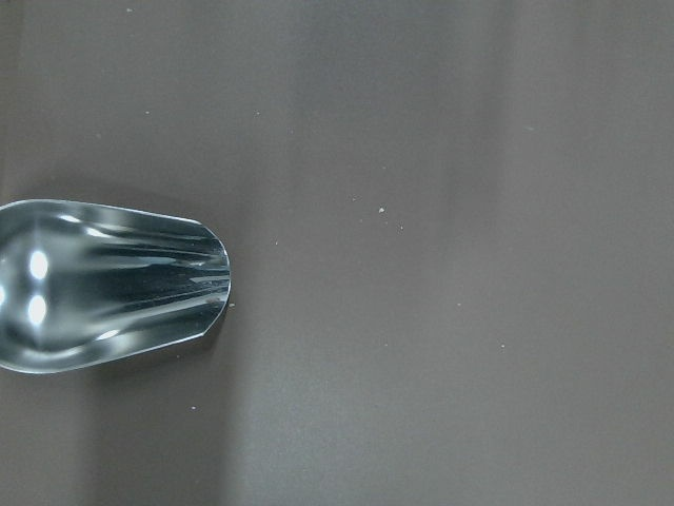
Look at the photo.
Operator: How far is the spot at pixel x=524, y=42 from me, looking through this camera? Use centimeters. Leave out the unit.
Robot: 32
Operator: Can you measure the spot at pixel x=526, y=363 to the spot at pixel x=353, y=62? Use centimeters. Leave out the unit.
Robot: 23
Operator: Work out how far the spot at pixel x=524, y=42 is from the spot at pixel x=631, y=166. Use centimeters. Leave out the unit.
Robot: 11
